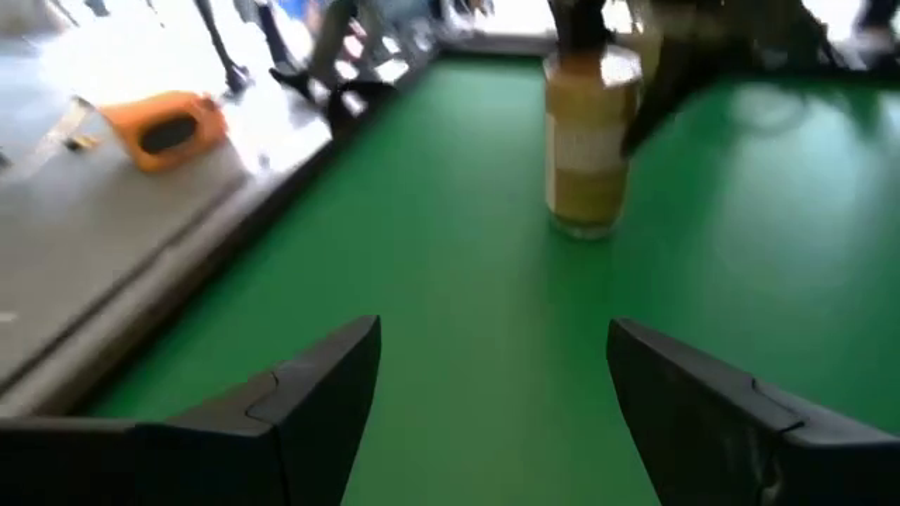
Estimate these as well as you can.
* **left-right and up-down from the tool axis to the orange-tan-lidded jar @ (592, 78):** Right: 7.2 cm, up: 6.4 cm
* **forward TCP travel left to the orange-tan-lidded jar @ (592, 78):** 19.6 cm
